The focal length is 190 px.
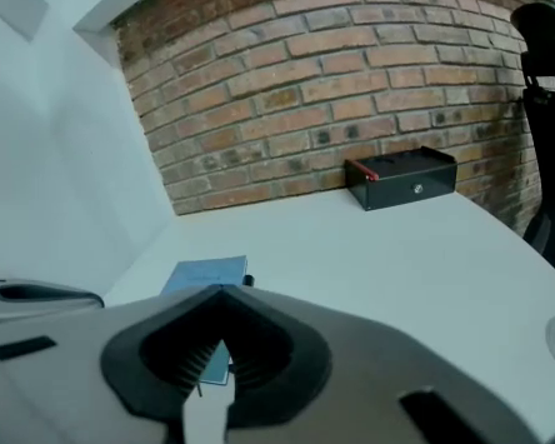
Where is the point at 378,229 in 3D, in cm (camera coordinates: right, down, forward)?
(19.0, 1.7, 35.7)

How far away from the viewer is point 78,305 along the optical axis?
0.08 m

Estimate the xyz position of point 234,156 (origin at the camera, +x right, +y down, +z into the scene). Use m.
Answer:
(-0.114, -0.179, 0.489)

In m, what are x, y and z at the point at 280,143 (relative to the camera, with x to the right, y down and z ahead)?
(0.014, -0.205, 0.474)

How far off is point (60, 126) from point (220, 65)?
0.42 metres

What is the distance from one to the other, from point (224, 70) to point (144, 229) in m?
0.49

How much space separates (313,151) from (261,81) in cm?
22.3

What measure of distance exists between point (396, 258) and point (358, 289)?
0.290 ft

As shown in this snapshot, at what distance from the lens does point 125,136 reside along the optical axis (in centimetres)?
37.9

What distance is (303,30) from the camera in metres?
0.33

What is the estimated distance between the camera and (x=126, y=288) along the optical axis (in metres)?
0.30

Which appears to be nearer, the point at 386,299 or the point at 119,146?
the point at 386,299

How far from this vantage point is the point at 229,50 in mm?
347

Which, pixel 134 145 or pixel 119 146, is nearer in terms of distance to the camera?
pixel 119 146

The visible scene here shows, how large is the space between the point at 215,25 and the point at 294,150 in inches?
15.54

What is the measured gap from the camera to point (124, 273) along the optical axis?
367mm

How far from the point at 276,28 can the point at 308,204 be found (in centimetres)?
45.3

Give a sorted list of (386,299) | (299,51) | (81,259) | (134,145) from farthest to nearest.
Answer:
(134,145) → (299,51) → (81,259) → (386,299)

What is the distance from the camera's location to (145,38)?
293 mm

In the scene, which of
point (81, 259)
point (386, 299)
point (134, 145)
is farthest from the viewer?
point (134, 145)

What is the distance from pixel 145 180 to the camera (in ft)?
1.49

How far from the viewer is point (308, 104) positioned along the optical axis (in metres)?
0.43

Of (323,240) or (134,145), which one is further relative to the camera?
(134,145)
